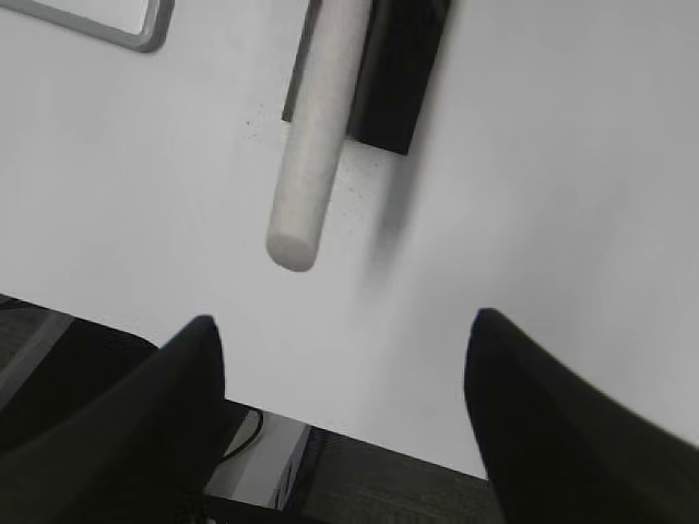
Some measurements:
<question>the depth at the surface at (x=111, y=140)? Report lengths in cm. Just the number.</question>
<answer>33.5</answer>
<question>Which is at less depth: the surface at (x=102, y=191) or the surface at (x=662, y=499)?</question>
<answer>surface at (x=662, y=499)</answer>
<question>How far is the surface at (x=537, y=96) to the surface at (x=111, y=140)? Report lengths in cm. Just the number.</question>
<answer>25.9</answer>
<question>distance camera the surface at (x=232, y=269)
Report lengths in cm. Just the number.</question>
<answer>34.3</answer>
<question>Camera-to-surface at (x=95, y=182) range? Report lengths in cm. Just the number.</question>
<answer>34.0</answer>
<question>Camera-to-surface at (x=537, y=96) range? Report lengths in cm. Just the number.</question>
<answer>31.3</answer>
